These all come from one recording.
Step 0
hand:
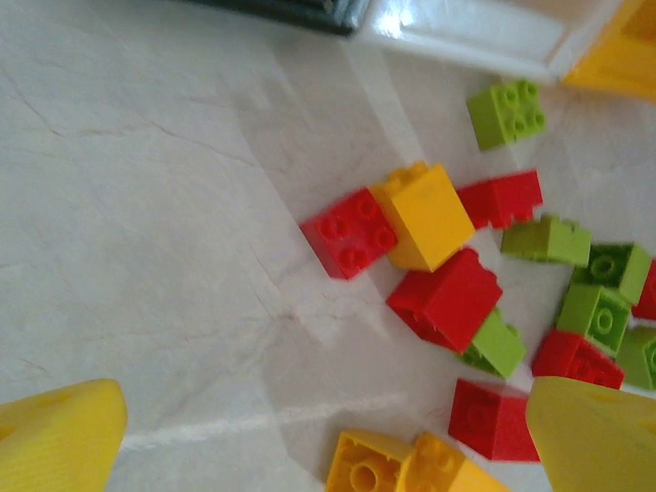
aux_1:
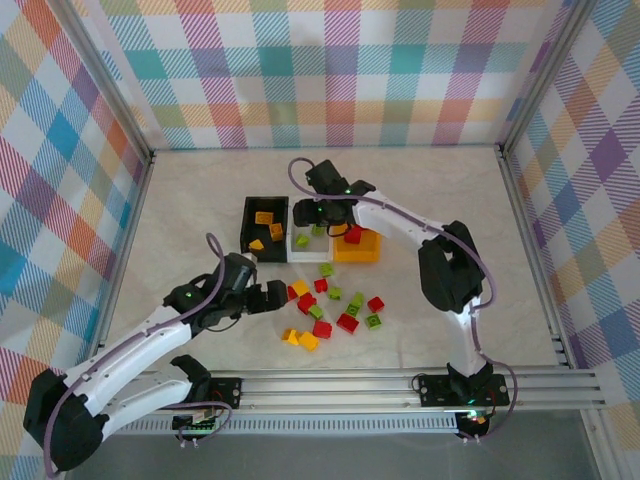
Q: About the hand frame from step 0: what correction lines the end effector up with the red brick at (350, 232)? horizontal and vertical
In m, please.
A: right 0.012m; up 0.001m
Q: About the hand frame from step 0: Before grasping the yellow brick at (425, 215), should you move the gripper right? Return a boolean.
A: true
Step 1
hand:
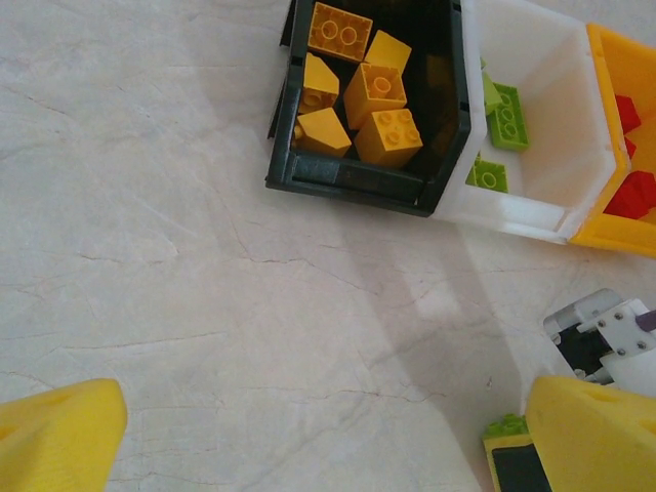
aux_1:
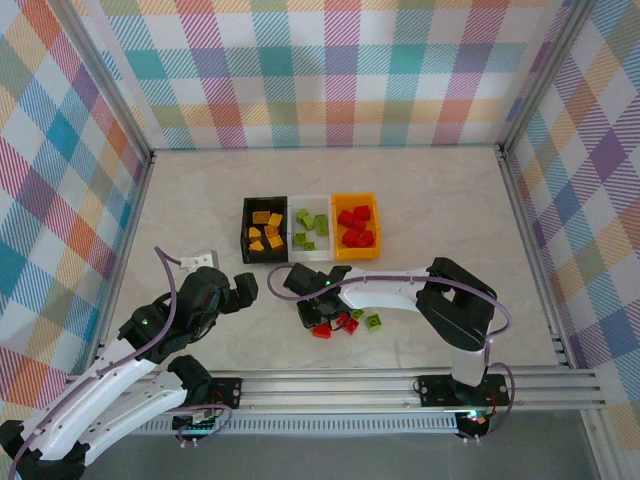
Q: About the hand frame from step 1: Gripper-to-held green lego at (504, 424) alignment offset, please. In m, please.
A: right 0.125m; down 0.157m
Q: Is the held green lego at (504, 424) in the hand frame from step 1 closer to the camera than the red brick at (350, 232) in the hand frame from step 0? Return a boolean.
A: false
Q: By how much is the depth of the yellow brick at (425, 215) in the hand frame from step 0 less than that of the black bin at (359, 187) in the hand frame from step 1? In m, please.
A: 0.092m
